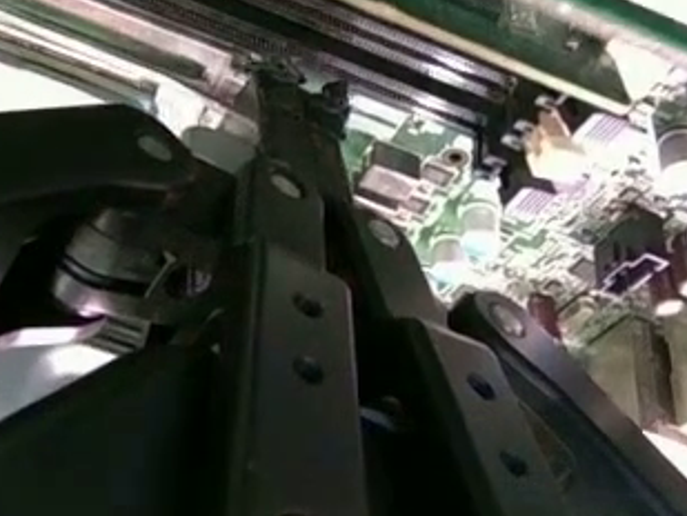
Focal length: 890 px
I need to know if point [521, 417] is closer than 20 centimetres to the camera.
Yes.
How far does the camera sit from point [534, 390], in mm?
114
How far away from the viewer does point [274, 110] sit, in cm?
15
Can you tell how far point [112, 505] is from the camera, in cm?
7
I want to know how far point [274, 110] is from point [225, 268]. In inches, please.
2
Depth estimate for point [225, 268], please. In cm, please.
10
